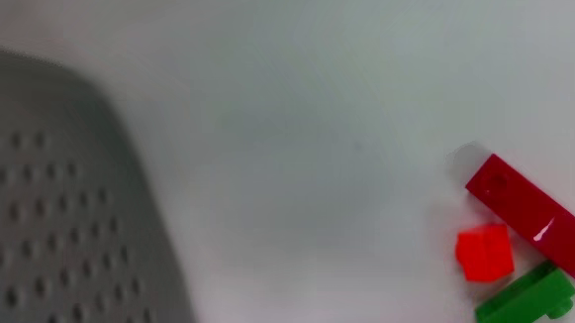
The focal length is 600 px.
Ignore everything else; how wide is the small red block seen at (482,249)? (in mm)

18

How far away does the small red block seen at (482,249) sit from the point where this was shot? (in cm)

19.5

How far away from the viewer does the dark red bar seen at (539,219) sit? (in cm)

19.4

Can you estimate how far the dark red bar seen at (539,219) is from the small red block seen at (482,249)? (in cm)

2.1

